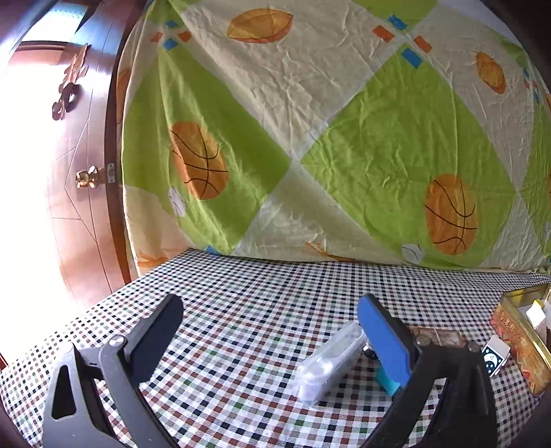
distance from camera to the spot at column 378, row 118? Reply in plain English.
It's roughly 11.1 in from the lens.

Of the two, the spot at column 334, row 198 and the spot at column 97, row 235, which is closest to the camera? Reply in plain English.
The spot at column 334, row 198 is closer to the camera.

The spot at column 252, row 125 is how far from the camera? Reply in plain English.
Approximately 14.1 in.

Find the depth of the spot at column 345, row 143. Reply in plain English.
12.3 in.

